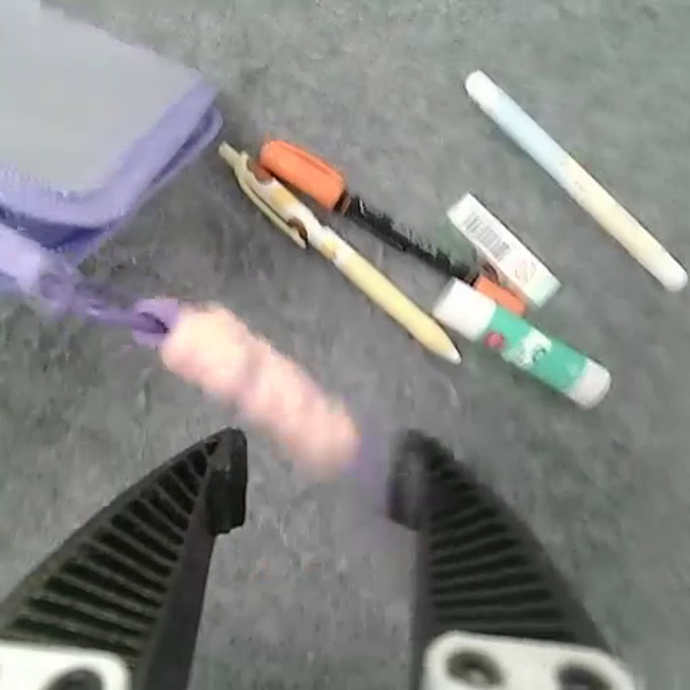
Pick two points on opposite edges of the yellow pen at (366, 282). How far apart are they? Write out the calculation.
Real span ~ 14.6 cm
Edges: (218, 151), (457, 363)
Span in the image = sqrt((457 - 218)**2 + (363 - 151)**2) = 319 px
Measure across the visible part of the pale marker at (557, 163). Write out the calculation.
Real span ~ 14.4 cm
Edges: (467, 75), (683, 286)
Span in the image = sqrt((683 - 467)**2 + (286 - 75)**2) = 302 px
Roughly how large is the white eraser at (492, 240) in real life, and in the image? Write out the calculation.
Real span ~ 5.9 cm
Edges: (457, 203), (547, 298)
Span in the image = sqrt((547 - 457)**2 + (298 - 203)**2) = 131 px
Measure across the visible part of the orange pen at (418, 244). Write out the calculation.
Real span ~ 13.9 cm
Edges: (265, 145), (522, 311)
Span in the image = sqrt((522 - 265)**2 + (311 - 145)**2) = 306 px
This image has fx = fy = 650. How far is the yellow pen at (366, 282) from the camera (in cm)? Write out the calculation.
Distance = focal length * real span / span in the image = 650 * 14.6 / 319 = 29.7 cm
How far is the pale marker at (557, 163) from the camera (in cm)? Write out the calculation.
Distance = focal length * real span / span in the image = 650 * 14.4 / 302 = 31.0 cm
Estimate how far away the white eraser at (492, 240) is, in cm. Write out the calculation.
Distance = focal length * real span / span in the image = 650 * 5.9 / 131 = 29.3 cm
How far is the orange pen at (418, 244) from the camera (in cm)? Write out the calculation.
Distance = focal length * real span / span in the image = 650 * 13.9 / 306 = 29.5 cm
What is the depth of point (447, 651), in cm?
7.3
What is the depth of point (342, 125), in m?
0.311
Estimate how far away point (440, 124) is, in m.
0.317
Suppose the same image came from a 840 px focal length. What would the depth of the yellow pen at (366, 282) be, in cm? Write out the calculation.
Distance = focal length * real span / span in the image = 840 * 14.6 / 319 = 38.4 cm
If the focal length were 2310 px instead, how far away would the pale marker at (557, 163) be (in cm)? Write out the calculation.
Distance = focal length * real span / span in the image = 2310 * 14.4 / 302 = 110.1 cm
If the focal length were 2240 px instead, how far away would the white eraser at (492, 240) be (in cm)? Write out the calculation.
Distance = focal length * real span / span in the image = 2240 * 5.9 / 131 = 100.9 cm
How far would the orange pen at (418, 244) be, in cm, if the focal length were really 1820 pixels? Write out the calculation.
Distance = focal length * real span / span in the image = 1820 * 13.9 / 306 = 82.7 cm
